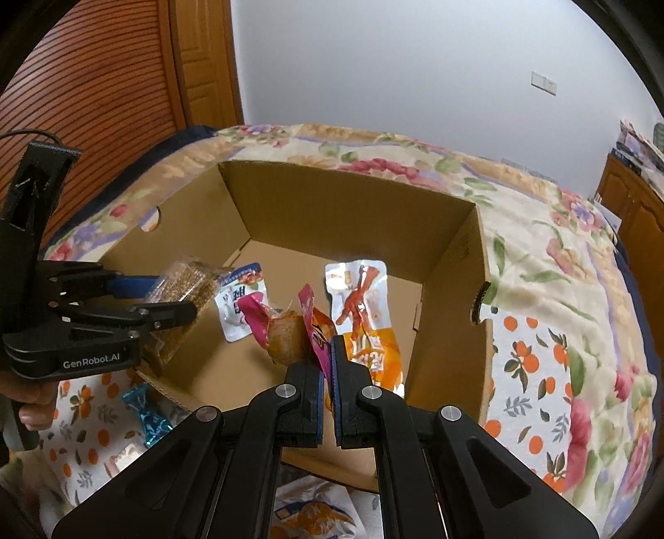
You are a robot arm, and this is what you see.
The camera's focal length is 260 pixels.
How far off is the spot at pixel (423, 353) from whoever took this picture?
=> 8.3 in
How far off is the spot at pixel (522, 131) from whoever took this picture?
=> 38.0 in
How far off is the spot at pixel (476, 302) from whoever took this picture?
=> 5.8 in
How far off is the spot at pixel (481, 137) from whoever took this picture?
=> 44.6 in
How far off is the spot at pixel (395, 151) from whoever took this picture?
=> 25.6 in
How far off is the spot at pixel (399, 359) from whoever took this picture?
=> 8.6 in
